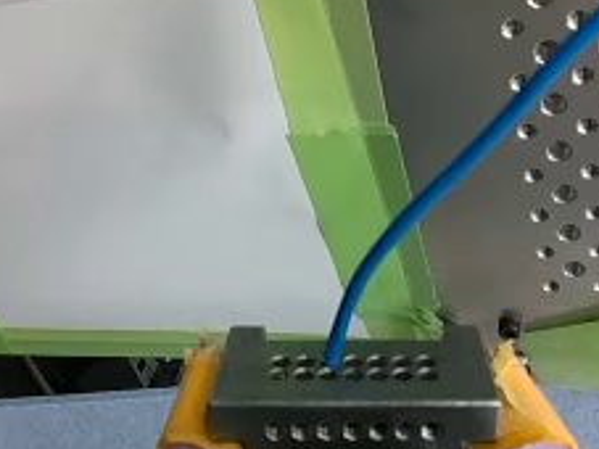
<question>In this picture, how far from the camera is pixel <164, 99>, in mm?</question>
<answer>326</answer>
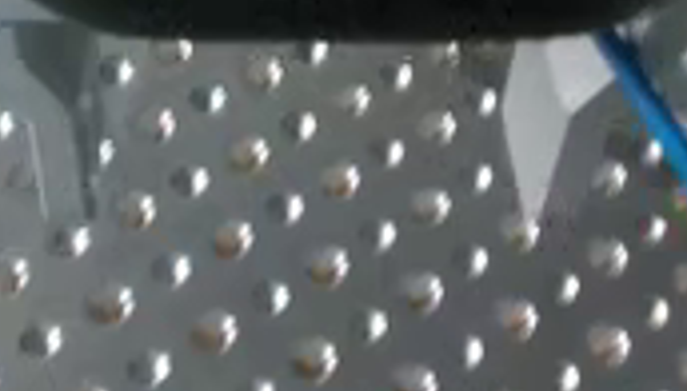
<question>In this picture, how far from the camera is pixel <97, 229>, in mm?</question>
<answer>228</answer>
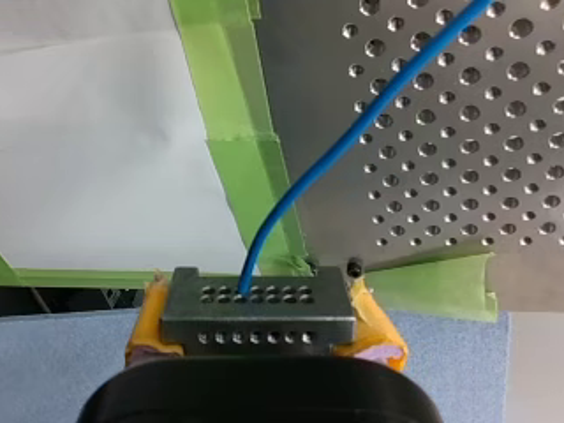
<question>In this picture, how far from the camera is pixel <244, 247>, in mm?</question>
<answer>376</answer>
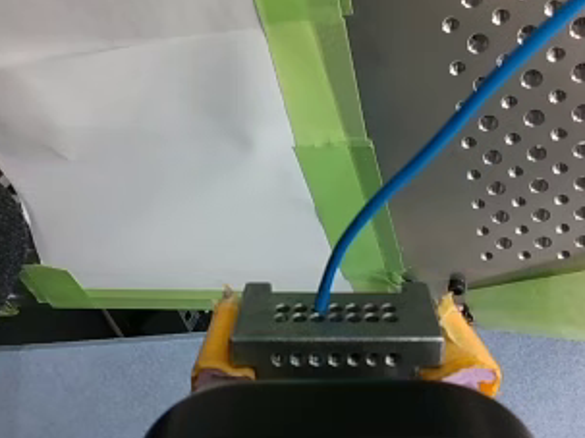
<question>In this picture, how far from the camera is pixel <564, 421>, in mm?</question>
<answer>427</answer>
